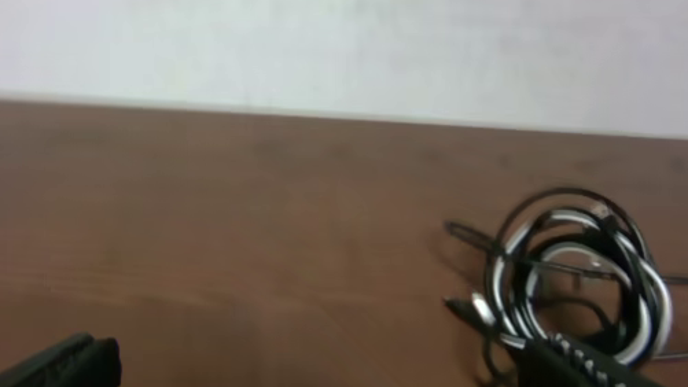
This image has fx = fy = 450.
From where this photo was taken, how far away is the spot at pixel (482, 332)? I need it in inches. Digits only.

12

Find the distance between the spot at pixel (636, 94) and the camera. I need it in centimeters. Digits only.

63

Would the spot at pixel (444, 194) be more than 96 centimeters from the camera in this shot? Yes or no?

No.

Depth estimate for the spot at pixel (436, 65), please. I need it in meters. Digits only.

0.59

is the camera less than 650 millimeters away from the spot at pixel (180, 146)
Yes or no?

Yes.

